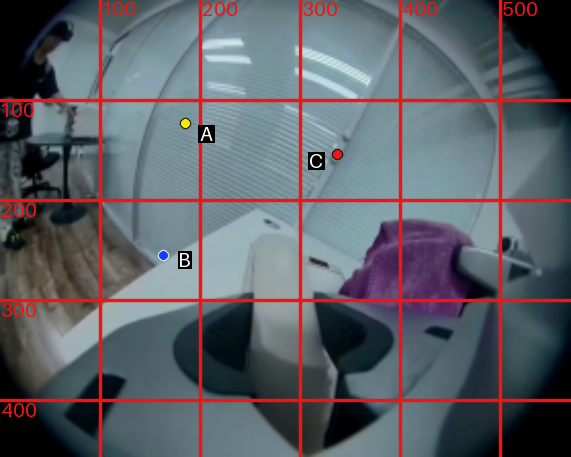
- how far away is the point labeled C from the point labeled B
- 48.1 in
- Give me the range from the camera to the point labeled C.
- 18.5 in
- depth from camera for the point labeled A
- 19.5 in
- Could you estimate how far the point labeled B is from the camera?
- 30.4 in
